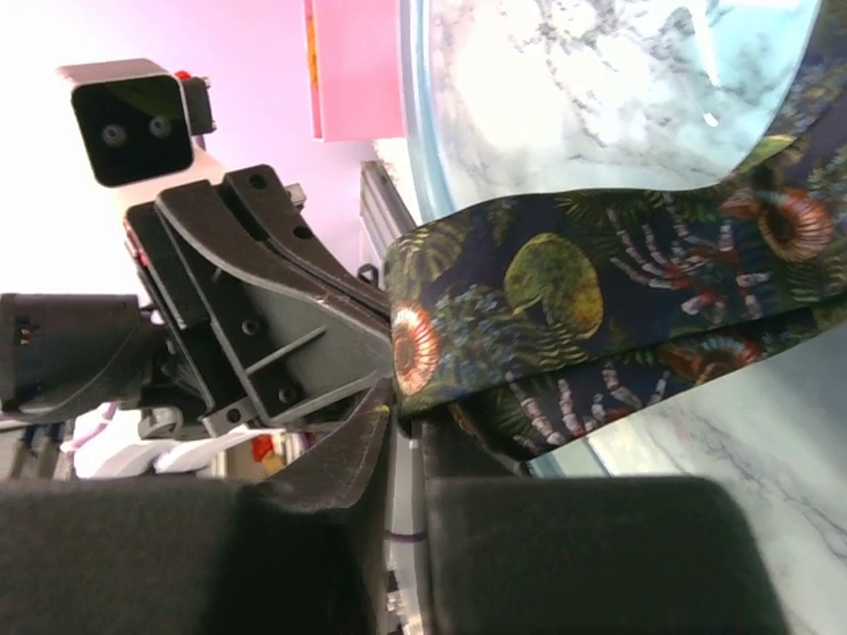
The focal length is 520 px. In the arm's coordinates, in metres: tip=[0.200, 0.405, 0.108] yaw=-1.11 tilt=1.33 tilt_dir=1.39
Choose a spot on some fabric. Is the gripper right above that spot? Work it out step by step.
Fabric: at (553, 314)
Going straight down, the gripper lands at: (676, 354)
Gap right in the picture ≈ 0.046 m (as if seen from straight overhead; perspective puts the point's pixel left of the landing spot)
Gap up in the picture ≈ 0.031 m
Picture right, in the arm's axes = (cos(yaw), sin(yaw)) = (cos(-1.11), sin(-1.11)) = (0.445, -0.896)
Picture up, in the arm's axes = (-sin(yaw), cos(yaw)) = (0.896, 0.445)
Move = gap right * picture right + gap up * picture up = 0.046 * (0.445, -0.896) + 0.031 * (0.896, 0.445) = (0.048, -0.027) m
New position = tip + move = (0.200, 0.405) + (0.048, -0.027) = (0.248, 0.378) m
Length of the move = sqrt(0.048^2 + (-0.027)^2) = 0.055 m
Lined up (within 0.02 m)? 0.055 >= 0.02, so no
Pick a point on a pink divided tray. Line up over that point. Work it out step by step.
Pink divided tray: at (351, 36)
Going straight down, the gripper lands at: (676, 354)
Gap right in the picture ≈ -0.284 m
Gap up in the picture ≈ 0.166 m
Picture right, in the arm's axes = (cos(yaw), sin(yaw)) = (cos(-1.11), sin(-1.11)) = (0.445, -0.896)
Picture up, in the arm's axes = (-sin(yaw), cos(yaw)) = (0.896, 0.445)
Move = gap right * picture right + gap up * picture up = -0.284 * (0.445, -0.896) + 0.166 * (0.896, 0.445) = (0.022, 0.328) m
New position = tip + move = (0.200, 0.405) + (0.022, 0.328) = (0.222, 0.733) m
Length of the move = sqrt(0.022^2 + 0.328^2) = 0.329 m
Already lined up (within 0.02 m)? 0.329 >= 0.02, so no
